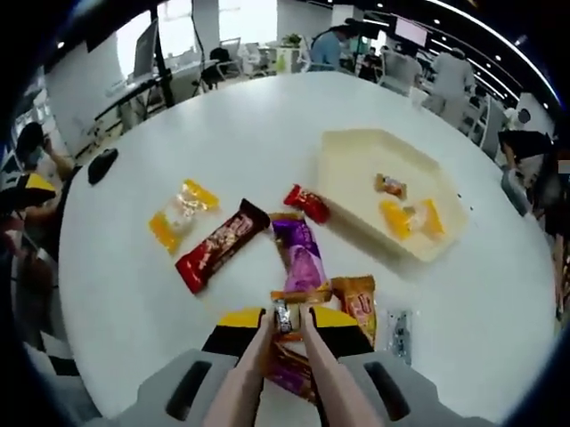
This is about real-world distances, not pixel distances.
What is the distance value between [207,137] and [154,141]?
3.94 inches

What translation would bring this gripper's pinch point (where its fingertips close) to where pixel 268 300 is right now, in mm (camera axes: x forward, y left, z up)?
(30, 29, -17)

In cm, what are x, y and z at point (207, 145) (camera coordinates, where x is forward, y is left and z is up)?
(26.1, 12.7, 11.7)

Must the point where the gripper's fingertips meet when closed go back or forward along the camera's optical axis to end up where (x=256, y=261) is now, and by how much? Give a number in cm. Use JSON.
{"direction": "forward", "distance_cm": 4.8}

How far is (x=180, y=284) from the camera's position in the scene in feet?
0.475

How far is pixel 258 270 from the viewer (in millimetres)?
172

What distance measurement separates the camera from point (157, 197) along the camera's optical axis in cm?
18.9

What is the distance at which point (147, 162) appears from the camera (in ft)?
0.713

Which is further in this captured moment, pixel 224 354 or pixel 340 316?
pixel 340 316

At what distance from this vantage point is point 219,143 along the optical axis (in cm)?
26.8

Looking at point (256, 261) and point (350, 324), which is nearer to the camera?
point (350, 324)

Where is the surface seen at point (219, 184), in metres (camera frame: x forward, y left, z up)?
(0.221, 0.085, 0.044)

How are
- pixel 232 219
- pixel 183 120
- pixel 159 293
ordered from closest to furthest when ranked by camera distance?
pixel 159 293
pixel 232 219
pixel 183 120

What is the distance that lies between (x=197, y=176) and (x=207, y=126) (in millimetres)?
140

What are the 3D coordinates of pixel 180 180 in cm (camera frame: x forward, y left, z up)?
(21.1, 13.9, 5.1)

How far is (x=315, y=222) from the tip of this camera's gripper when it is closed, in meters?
0.099

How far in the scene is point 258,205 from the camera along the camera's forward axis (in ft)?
0.705

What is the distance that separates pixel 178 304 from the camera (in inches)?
5.27

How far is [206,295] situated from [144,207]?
132 mm

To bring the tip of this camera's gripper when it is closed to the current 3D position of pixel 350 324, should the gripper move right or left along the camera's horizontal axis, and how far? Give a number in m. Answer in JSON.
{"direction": "right", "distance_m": 0.020}

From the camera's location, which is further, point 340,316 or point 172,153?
point 172,153

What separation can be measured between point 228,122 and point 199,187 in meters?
0.185

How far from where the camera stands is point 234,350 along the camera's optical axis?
0.196 ft

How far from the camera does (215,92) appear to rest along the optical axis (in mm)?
411

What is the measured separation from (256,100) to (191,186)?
331 millimetres

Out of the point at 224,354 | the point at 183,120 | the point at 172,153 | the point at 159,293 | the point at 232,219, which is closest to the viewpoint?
the point at 224,354
